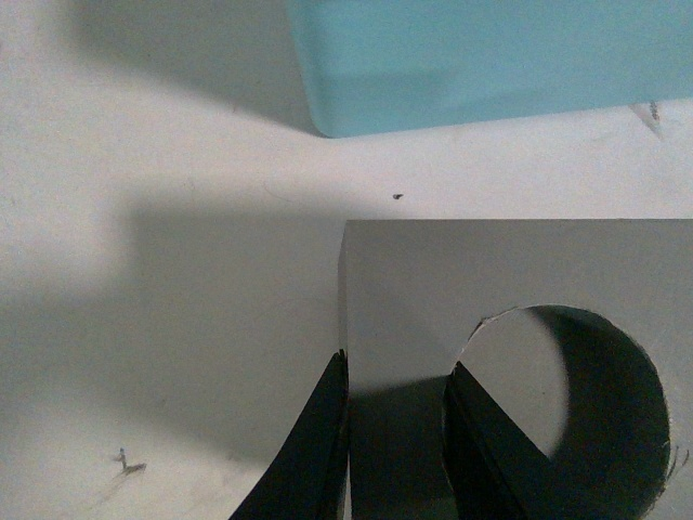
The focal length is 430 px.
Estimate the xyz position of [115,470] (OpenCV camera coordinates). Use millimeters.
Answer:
(-88, 77, 162)

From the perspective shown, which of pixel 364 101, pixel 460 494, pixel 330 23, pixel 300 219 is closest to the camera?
pixel 460 494

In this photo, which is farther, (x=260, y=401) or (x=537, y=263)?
(x=260, y=401)

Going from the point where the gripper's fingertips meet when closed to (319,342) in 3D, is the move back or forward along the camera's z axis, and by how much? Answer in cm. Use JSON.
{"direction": "forward", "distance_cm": 7.4}

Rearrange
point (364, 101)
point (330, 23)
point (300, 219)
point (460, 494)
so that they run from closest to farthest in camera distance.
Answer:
point (460, 494) < point (330, 23) < point (364, 101) < point (300, 219)

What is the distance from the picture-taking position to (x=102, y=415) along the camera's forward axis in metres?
0.167

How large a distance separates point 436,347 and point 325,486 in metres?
0.037

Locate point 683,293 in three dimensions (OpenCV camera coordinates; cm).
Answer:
(7.4, 0.6, 9.4)

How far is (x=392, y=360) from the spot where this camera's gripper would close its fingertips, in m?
0.014

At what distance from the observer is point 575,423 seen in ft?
0.344

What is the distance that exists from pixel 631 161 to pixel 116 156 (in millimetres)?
235

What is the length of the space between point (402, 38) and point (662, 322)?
0.102 meters

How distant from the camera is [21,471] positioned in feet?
0.530

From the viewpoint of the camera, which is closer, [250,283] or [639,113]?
[250,283]

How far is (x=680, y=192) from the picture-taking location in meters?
0.196

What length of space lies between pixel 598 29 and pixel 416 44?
0.193 ft

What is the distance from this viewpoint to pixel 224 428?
16.7 centimetres

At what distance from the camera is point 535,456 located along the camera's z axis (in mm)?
68

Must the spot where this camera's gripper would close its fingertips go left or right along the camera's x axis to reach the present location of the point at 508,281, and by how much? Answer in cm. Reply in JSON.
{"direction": "right", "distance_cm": 2.6}

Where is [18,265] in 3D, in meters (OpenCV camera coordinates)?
(-0.137, 0.000, 0.179)

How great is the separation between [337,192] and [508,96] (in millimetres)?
80

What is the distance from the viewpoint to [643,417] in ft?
0.318

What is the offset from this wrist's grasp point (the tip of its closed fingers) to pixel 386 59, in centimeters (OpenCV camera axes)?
(0.4, -8.8, 3.6)

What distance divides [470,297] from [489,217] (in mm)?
109

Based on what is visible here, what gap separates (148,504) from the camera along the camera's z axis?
0.526 ft

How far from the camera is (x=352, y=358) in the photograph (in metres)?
0.087

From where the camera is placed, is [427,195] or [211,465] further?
[427,195]
